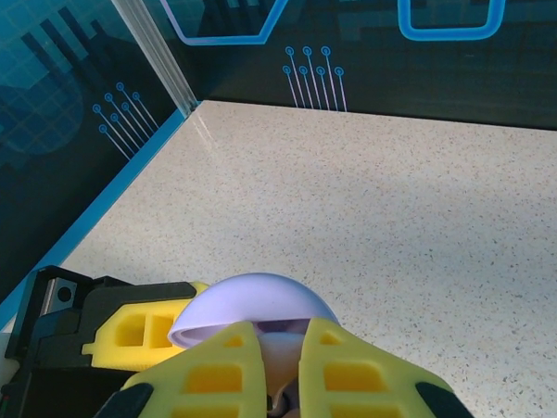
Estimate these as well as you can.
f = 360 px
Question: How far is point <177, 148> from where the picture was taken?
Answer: 79.9 centimeters

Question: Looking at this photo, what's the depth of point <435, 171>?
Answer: 55.7 centimeters

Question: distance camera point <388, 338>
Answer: 42.7 centimeters

